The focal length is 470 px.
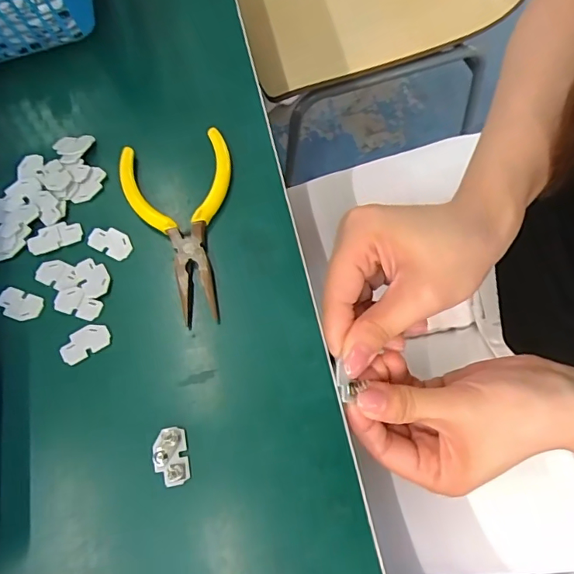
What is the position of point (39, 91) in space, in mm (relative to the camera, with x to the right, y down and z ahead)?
(-182, -144, 347)

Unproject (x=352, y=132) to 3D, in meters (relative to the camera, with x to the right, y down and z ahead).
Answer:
(0.170, -0.402, 1.227)

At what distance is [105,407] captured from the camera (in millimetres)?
243

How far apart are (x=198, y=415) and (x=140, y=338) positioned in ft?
0.175

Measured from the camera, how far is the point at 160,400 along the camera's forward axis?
0.795ft

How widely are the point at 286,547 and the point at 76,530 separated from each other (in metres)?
0.099

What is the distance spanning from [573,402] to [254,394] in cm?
16.1

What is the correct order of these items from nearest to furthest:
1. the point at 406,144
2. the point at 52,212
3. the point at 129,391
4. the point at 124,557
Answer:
the point at 124,557 < the point at 129,391 < the point at 52,212 < the point at 406,144

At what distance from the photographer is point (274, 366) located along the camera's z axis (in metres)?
0.248

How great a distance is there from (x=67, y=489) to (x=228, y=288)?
0.417 ft

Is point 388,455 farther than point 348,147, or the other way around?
point 348,147

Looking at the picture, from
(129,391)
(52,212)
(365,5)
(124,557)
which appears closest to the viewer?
(124,557)

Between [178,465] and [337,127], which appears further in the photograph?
[337,127]

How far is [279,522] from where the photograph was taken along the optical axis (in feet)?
0.719

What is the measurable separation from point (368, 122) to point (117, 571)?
3.957 ft

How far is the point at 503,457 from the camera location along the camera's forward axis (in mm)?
242

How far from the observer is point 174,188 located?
0.291m

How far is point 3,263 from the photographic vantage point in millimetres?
277

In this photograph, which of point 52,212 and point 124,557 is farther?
point 52,212

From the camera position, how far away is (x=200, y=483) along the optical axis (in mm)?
227

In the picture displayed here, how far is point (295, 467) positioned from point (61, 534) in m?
0.115

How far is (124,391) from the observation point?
24.5 cm

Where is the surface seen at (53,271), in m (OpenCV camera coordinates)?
(-0.135, -0.009, 0.273)
